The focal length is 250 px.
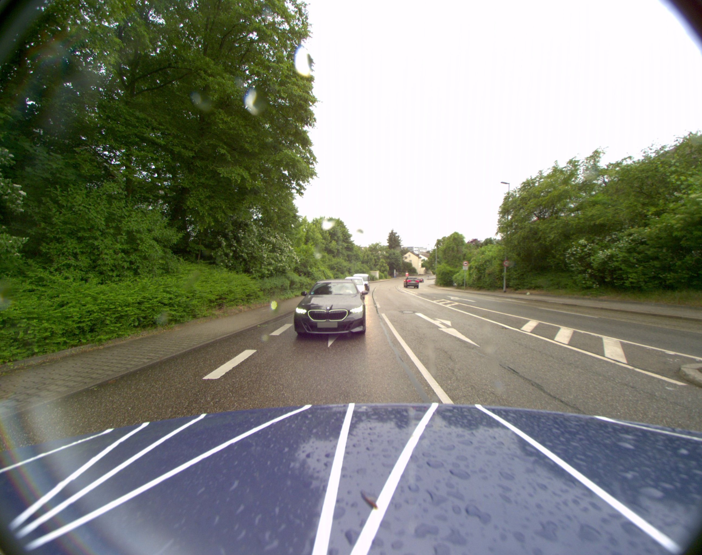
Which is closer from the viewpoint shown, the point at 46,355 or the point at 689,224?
the point at 46,355

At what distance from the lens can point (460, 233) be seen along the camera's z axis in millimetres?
48022

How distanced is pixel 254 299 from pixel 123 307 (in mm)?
6022

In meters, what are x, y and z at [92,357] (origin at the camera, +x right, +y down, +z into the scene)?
(-5.35, 1.58, 5.06)

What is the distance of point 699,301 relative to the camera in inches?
407

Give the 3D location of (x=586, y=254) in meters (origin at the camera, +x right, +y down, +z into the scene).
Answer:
(14.06, -1.58, 14.81)

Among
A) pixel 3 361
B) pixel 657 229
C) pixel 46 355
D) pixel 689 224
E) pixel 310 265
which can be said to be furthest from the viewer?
pixel 310 265

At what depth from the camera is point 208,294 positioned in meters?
8.47

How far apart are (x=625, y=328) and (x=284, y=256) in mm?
15364

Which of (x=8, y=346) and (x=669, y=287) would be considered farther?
(x=669, y=287)

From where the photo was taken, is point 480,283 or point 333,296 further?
point 480,283

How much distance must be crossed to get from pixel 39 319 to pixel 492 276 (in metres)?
29.0

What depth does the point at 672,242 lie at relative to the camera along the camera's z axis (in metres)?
11.2

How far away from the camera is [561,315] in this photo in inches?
423

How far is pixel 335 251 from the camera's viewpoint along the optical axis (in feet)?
153

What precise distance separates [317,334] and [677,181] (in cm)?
1698

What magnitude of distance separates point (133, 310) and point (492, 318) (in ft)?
37.2

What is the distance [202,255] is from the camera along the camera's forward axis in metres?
13.5

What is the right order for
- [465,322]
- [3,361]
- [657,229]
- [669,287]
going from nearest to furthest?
1. [3,361]
2. [465,322]
3. [657,229]
4. [669,287]

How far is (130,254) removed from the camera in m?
6.77

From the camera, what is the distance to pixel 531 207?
1821 centimetres

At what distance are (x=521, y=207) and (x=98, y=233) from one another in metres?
23.9

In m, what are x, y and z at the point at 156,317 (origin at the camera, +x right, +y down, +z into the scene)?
(-5.15, 0.97, 6.47)
